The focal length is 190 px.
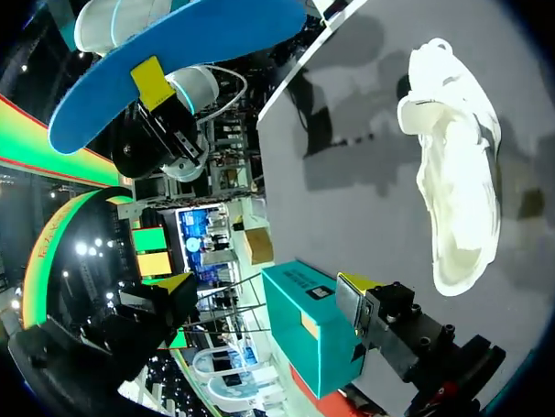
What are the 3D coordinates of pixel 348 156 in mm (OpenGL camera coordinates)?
(150, 110, -380)

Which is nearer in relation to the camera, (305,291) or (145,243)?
(305,291)

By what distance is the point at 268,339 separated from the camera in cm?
424.6

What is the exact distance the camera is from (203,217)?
252.32 inches

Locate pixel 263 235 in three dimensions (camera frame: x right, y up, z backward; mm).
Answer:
(-236, -456, -3198)

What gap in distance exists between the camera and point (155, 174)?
183.9 cm

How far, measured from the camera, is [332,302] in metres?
0.366

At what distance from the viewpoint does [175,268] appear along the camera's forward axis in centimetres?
596.6

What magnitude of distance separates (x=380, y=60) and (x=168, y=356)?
8.156 m

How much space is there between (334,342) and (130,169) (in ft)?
1.477

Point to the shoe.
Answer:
(454,198)

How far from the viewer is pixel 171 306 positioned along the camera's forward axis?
0.067m

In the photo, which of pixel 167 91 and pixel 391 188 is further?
pixel 391 188

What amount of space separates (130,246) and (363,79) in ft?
24.490

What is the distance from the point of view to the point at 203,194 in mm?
2185

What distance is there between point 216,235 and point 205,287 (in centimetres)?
197.5

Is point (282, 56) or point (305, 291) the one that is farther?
point (282, 56)

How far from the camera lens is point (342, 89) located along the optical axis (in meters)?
0.345
